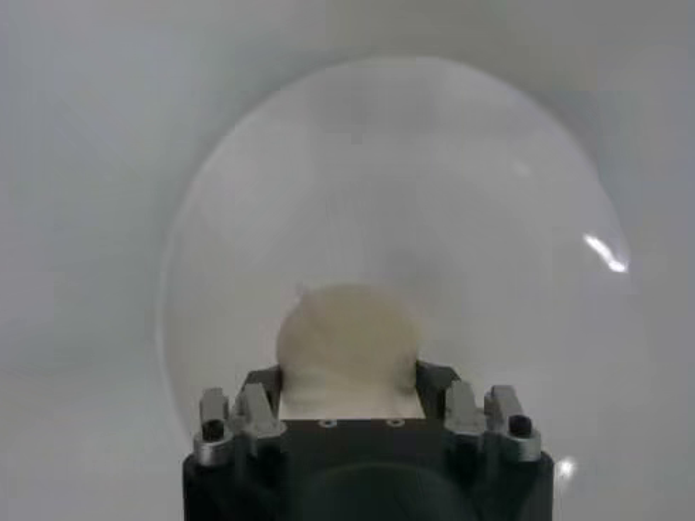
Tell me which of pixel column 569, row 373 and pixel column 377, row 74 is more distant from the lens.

pixel column 569, row 373

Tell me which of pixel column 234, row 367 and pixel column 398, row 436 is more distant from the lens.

pixel column 234, row 367

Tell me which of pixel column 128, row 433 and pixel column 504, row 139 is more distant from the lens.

pixel column 504, row 139

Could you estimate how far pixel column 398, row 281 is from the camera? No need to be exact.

304 millimeters

